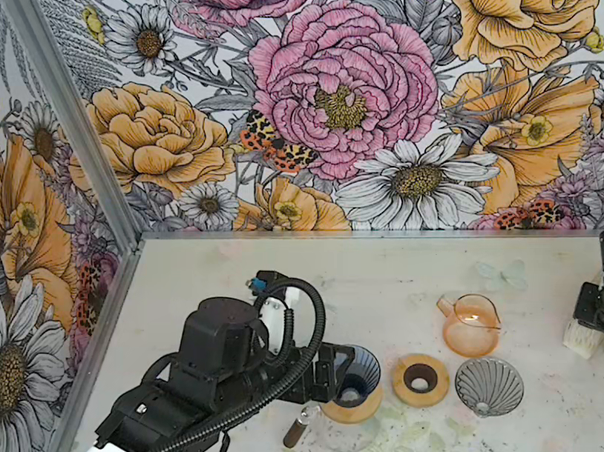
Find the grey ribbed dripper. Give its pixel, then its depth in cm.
(490, 387), 95.7 cm
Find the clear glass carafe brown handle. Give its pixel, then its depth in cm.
(337, 438), 93.9 cm
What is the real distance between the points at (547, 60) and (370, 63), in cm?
30.6
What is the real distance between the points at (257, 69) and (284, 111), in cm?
9.2
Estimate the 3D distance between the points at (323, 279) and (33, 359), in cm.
52.9
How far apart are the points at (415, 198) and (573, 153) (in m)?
0.333
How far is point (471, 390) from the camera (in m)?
0.947
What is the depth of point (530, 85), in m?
1.016
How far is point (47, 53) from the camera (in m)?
0.928
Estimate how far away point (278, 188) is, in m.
1.184
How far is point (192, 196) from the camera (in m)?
1.199
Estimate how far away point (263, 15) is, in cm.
92.0
